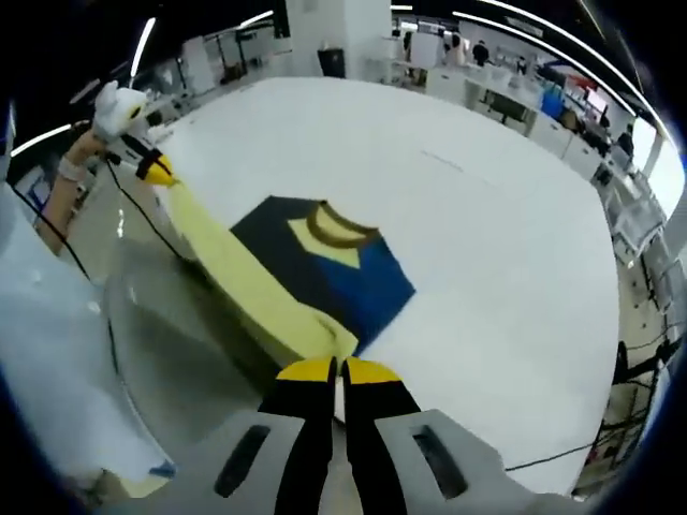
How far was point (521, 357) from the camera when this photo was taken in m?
0.23

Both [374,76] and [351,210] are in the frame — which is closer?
[351,210]

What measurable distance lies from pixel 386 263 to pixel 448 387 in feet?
0.67

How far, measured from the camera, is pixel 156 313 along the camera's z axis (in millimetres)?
312

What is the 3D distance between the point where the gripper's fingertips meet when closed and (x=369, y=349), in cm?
16.2

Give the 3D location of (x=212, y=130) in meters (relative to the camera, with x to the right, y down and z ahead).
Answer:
(-0.571, -0.573, 0.789)

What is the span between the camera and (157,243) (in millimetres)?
415

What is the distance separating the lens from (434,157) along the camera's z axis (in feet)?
1.69

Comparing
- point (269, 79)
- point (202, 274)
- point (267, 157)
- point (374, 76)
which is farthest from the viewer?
point (374, 76)

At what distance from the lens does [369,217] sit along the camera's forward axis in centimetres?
40.2

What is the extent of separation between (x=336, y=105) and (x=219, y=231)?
803 mm

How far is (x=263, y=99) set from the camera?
38.24 inches

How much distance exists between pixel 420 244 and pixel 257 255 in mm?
274

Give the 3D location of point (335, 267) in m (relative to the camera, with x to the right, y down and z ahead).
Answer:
(-0.006, 0.015, 0.347)

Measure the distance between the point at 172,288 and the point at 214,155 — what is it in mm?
498

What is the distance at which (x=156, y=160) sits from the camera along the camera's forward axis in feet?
0.79

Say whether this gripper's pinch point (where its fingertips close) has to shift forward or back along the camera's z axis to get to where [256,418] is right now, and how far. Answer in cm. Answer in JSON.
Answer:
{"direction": "back", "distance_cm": 7.2}

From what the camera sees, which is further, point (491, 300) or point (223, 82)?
point (223, 82)

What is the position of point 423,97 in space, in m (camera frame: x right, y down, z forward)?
(0.405, -0.774, 0.841)

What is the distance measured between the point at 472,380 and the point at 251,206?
49.8 centimetres

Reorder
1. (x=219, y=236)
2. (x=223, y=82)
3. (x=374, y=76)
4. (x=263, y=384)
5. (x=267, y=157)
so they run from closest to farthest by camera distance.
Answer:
1. (x=219, y=236)
2. (x=263, y=384)
3. (x=267, y=157)
4. (x=374, y=76)
5. (x=223, y=82)

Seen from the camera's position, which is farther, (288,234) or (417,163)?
(417,163)

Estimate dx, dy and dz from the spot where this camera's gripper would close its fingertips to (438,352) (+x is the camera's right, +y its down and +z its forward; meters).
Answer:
(0.120, 0.070, 0.134)

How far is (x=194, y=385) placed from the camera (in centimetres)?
24.6

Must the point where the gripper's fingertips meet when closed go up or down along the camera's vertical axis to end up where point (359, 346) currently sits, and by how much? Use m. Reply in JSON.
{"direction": "down", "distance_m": 0.058}

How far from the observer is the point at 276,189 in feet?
1.54

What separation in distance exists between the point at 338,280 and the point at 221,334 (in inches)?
7.82
